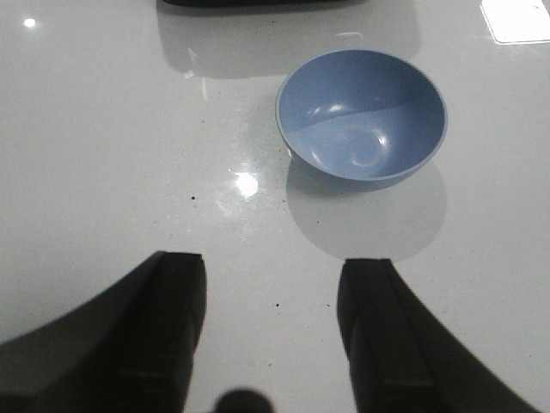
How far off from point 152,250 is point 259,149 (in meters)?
0.131

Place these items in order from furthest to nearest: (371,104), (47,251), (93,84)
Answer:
(93,84) > (371,104) > (47,251)

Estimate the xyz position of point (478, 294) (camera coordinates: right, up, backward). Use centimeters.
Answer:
(15.2, -8.0, -31.8)

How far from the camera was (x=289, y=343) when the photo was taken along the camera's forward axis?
0.999 feet

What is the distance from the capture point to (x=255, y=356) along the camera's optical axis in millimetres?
301

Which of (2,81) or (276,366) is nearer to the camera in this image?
(276,366)

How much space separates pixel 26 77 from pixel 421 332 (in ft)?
1.599

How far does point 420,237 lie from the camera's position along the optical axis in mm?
343

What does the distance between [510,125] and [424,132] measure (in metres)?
0.108

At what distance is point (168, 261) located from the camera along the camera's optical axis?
0.108 meters

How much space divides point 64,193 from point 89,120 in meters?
0.081

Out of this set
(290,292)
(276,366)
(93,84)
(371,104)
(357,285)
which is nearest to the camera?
(357,285)

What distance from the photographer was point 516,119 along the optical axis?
398 mm

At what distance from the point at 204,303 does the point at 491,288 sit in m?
0.281

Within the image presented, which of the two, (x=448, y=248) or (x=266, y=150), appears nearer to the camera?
(x=448, y=248)

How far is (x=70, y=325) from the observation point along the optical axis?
0.253 ft

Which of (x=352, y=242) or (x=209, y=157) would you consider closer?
(x=352, y=242)

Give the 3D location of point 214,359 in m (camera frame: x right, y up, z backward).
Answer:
(-0.044, -0.122, -0.301)

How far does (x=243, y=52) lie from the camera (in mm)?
456

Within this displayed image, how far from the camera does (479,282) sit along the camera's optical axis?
0.322 meters

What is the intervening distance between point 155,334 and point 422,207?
1.016 ft

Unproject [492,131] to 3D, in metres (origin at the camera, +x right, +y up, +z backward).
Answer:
(0.201, 0.052, -0.393)

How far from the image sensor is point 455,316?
31.1cm
